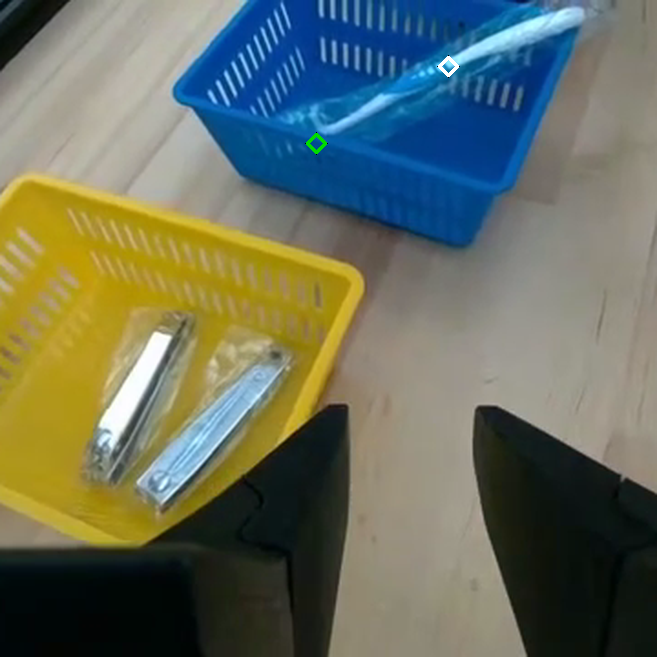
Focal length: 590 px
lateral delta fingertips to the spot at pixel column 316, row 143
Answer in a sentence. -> The arm's lateral step to align the jaws with the spot at pixel column 316, row 143 is 29mm left.
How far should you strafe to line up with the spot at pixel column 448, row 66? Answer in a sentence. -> In the left-right direction, the spot at pixel column 448, row 66 is displaced from the claw by 29mm right.
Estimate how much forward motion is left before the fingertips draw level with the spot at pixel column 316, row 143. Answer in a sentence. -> Along the tool axis, the spot at pixel column 316, row 143 sits beyond the tool tip by 157mm.
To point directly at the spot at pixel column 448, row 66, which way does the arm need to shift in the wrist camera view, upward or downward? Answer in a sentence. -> In this camera frame, the fingers aim at the spot at pixel column 448, row 66 once they move up.
